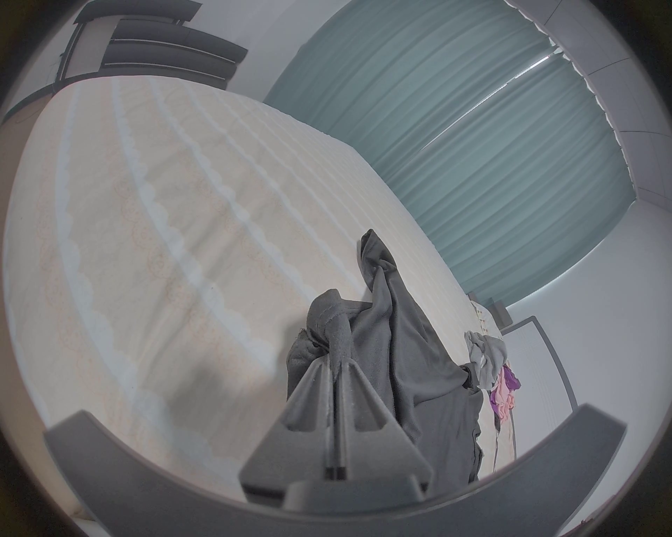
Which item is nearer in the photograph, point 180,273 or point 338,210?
point 180,273

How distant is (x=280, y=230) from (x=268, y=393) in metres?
0.159

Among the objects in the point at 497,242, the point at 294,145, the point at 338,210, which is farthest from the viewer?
the point at 497,242

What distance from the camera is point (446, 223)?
1.384 metres

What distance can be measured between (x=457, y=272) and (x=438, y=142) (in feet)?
3.771

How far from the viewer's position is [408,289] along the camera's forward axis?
36.6 centimetres

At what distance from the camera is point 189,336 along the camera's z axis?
9.0 centimetres

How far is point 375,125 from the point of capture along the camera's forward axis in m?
1.270

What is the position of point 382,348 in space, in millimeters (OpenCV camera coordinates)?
(55, 92, 195)

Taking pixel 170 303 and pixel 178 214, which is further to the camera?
pixel 178 214

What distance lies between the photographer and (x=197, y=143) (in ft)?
0.545

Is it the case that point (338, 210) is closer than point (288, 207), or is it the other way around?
point (288, 207)

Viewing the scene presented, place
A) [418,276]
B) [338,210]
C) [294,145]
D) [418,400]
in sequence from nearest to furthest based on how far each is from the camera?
1. [418,400]
2. [338,210]
3. [294,145]
4. [418,276]

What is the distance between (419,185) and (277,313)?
1.596 m

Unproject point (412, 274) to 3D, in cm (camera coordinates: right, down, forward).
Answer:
(19.4, 1.6, 43.7)

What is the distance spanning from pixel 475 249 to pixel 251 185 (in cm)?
177.9

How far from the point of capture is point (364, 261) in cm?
27.9

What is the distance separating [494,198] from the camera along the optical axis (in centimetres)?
112.3

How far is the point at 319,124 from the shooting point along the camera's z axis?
1.447 metres

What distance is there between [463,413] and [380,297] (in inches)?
12.59

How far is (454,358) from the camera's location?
0.371 meters

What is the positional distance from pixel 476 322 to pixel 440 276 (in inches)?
21.16

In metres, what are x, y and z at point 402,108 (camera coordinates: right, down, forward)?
(0.539, -1.289, 1.113)
